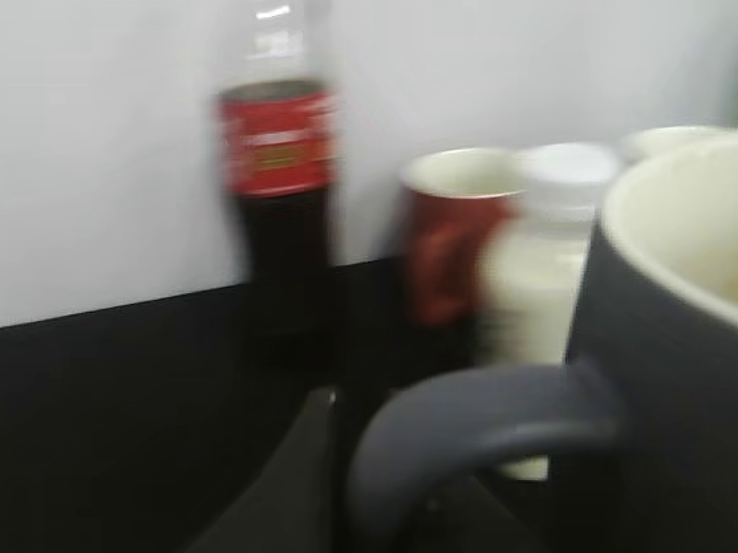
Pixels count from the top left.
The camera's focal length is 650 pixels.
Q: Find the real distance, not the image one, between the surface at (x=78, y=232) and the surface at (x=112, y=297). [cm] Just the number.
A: 5.0
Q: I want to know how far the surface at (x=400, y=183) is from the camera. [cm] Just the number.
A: 45.5
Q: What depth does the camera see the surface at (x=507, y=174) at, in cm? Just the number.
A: 40.7
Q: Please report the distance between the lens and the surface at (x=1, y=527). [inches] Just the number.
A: 11.0
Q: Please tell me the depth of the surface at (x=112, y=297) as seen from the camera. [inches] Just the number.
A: 17.0
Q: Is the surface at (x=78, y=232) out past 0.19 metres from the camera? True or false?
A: True.
